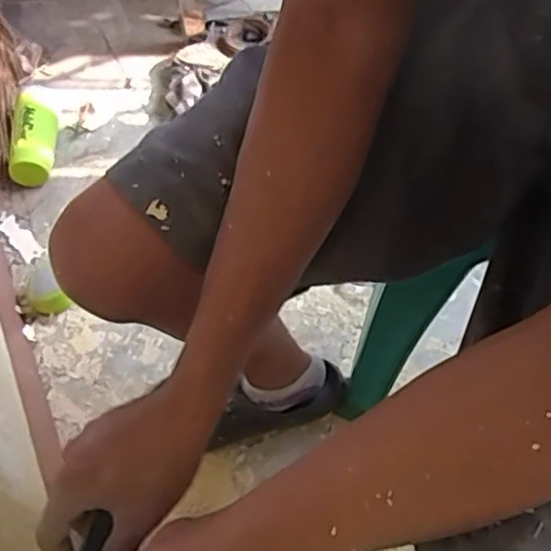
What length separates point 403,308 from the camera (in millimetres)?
606

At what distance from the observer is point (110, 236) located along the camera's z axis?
15.00 inches

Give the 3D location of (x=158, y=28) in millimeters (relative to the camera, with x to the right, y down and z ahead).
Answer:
(-236, -498, 1268)

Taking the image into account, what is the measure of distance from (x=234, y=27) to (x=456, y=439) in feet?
3.653

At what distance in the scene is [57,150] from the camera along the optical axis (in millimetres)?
1066

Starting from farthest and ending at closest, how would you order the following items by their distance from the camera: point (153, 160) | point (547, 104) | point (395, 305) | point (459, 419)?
point (395, 305), point (153, 160), point (547, 104), point (459, 419)

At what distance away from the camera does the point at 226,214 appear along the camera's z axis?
0.367m

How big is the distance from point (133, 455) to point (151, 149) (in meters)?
0.183

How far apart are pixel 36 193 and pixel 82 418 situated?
15.86 inches

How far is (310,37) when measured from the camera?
33.0 cm

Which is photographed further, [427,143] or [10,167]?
[10,167]

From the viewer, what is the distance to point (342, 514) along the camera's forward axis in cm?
27.2

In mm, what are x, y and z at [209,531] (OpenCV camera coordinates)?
(-32, 125, 317)

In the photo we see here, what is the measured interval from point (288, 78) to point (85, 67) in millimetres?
991

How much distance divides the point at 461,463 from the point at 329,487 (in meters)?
0.067

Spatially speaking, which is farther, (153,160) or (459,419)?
(153,160)

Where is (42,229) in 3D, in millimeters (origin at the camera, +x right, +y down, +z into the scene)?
(-367, -73, 1007)

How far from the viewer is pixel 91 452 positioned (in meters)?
0.364

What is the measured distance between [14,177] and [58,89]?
0.234m

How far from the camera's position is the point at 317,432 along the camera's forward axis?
794 mm

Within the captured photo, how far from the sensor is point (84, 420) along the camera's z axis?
2.708ft

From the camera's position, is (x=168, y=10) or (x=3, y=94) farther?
(x=168, y=10)

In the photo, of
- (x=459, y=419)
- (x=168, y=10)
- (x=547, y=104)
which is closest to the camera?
(x=459, y=419)
